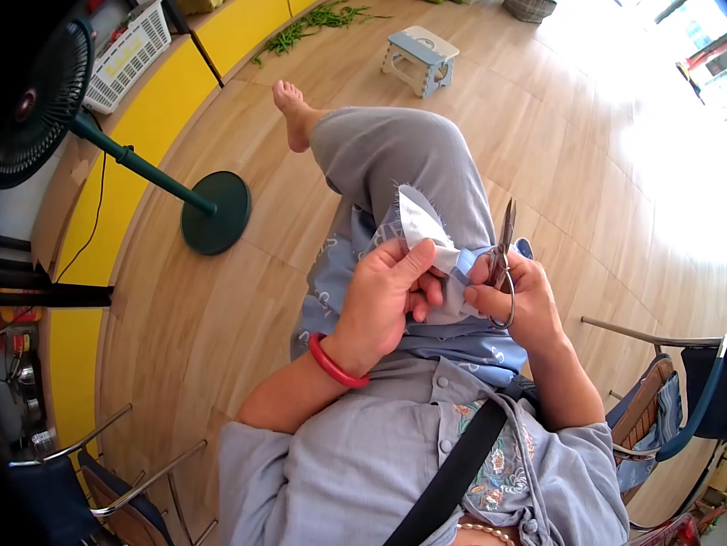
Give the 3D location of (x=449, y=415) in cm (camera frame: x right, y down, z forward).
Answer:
(7.6, 13.0, 22.1)

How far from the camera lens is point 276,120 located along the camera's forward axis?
2.883 feet

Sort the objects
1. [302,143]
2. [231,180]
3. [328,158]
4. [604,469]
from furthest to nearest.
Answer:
[231,180] > [302,143] > [328,158] > [604,469]

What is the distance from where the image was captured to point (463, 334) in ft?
0.99

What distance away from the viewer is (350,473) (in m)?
0.18

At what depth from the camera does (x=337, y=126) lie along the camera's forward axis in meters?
0.35

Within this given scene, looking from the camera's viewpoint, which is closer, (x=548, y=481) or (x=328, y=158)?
(x=548, y=481)

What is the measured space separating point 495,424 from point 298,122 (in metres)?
0.61

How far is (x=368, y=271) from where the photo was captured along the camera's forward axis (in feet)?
0.78

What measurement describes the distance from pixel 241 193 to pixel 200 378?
67.7 centimetres

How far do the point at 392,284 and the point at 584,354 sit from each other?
1106 millimetres

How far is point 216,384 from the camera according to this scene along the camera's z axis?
2.809 ft

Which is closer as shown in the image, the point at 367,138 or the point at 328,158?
the point at 367,138

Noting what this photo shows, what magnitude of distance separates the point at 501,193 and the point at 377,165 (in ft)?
2.58

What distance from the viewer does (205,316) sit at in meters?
0.87

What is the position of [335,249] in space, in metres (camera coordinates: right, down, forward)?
(-0.039, -0.032, 0.381)

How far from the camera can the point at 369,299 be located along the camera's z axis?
226 mm

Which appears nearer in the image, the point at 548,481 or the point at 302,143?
the point at 548,481

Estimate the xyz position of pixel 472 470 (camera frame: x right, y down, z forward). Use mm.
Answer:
(82, 159, 169)

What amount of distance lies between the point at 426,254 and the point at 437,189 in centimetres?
8.6

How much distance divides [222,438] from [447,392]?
275mm

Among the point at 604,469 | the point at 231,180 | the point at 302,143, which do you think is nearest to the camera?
the point at 604,469

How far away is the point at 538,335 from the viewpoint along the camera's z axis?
0.21 m
